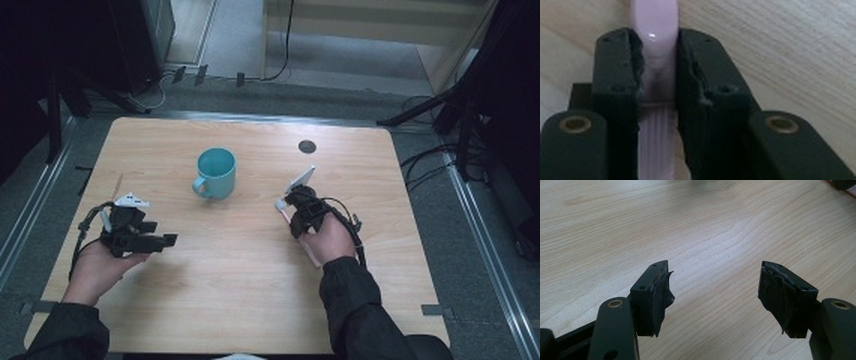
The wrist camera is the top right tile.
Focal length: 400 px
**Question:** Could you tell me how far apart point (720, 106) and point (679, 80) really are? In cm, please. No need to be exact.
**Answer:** 2 cm

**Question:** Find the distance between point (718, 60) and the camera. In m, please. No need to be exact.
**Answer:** 0.08 m

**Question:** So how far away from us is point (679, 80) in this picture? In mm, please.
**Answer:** 90 mm

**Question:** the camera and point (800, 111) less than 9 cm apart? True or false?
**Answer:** false

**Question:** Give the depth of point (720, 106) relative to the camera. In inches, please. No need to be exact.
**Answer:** 3 in

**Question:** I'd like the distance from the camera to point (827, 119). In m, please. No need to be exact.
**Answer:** 0.12 m

